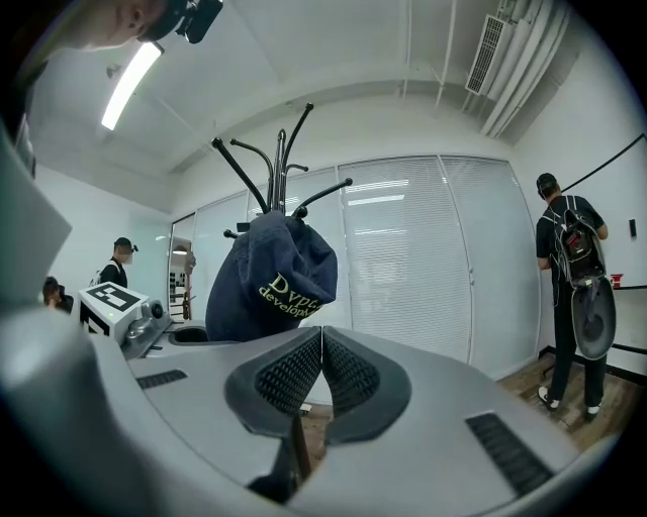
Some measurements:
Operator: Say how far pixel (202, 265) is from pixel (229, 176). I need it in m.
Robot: 1.348
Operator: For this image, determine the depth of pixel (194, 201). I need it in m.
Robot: 2.092
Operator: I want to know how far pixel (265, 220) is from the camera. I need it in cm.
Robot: 16.0
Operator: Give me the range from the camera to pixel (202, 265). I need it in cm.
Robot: 182.7
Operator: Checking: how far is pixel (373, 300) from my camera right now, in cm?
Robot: 126.5
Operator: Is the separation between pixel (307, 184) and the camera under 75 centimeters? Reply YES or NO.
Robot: NO
